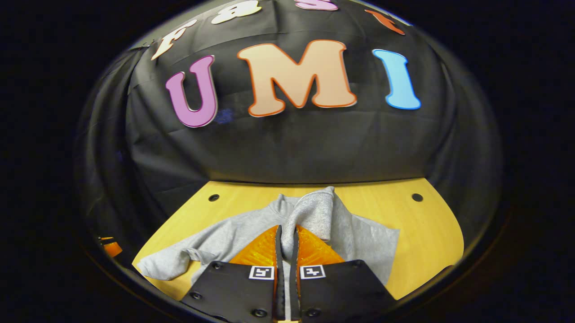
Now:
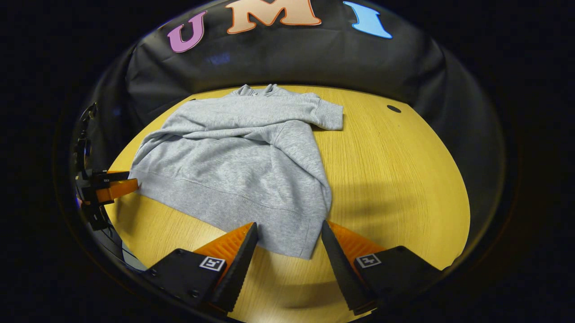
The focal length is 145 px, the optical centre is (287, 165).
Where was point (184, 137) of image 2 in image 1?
hidden
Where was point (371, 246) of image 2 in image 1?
on the gripper
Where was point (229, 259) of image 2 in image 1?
on the gripper
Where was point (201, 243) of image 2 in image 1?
out of view
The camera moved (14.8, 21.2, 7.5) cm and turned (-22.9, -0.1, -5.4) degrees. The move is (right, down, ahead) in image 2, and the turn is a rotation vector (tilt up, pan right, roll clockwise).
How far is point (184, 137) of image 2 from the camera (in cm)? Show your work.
Match in image 1: hidden, so can't triangulate
Depth ~ 27.6 cm
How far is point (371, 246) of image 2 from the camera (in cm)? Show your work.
Match in image 1: it moves with the camera, so can't triangulate
Depth ~ 8.3 cm
